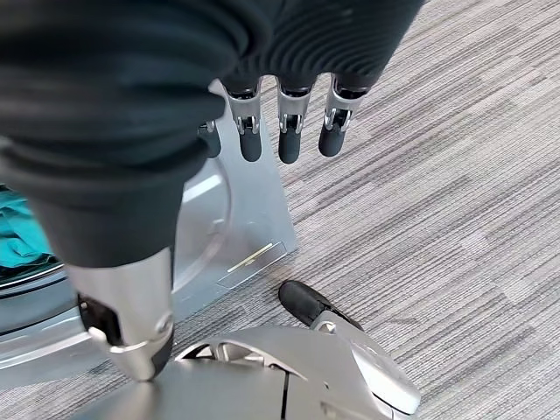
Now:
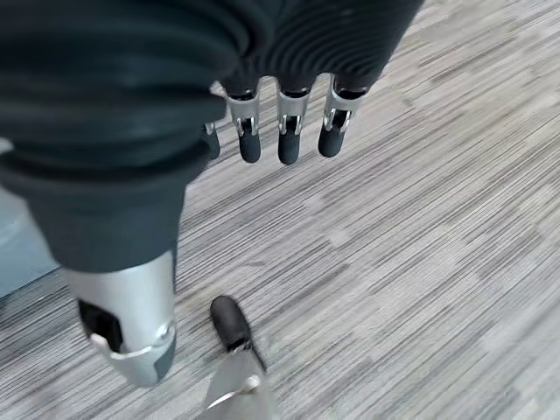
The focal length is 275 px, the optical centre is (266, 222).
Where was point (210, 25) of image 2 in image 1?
on the gripper
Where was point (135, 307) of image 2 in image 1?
on the gripper
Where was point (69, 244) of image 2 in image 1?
on the gripper
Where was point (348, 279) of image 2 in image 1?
[535, 347]
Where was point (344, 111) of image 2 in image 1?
on the gripper
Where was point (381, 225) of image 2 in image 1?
out of view
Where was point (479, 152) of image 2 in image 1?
out of view
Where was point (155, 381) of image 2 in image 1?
on the gripper
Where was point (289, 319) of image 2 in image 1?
[457, 397]
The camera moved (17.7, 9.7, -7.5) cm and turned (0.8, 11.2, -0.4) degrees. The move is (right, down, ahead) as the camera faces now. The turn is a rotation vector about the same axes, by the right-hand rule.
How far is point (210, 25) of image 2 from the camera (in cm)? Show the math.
Match in image 1: it moves with the camera, so can't triangulate
Estimated depth ~ 5.5 cm
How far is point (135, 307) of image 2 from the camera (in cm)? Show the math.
Match in image 1: it moves with the camera, so can't triangulate
Estimated depth ~ 7.0 cm
